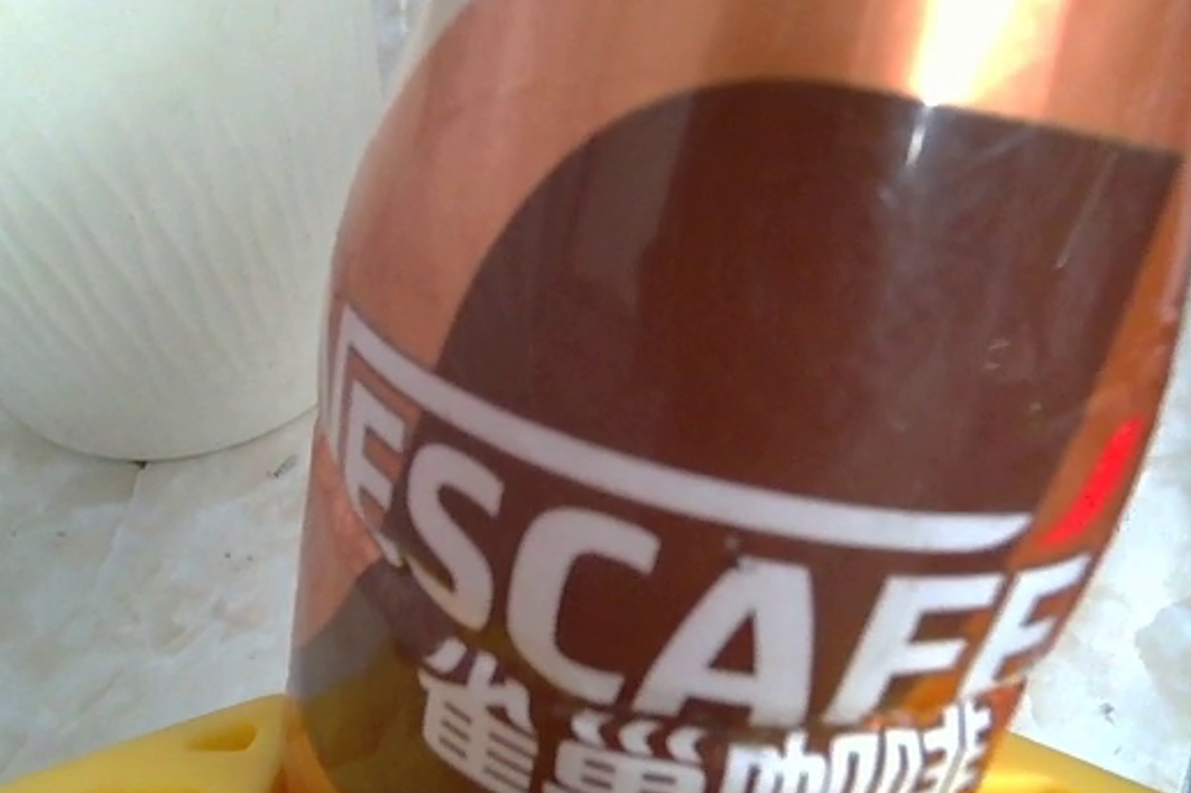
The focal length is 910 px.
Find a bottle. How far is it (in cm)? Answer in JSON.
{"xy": [770, 227], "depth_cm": 4.5}
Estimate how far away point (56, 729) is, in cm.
35.7
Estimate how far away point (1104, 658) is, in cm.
36.9
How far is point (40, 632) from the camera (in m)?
0.380
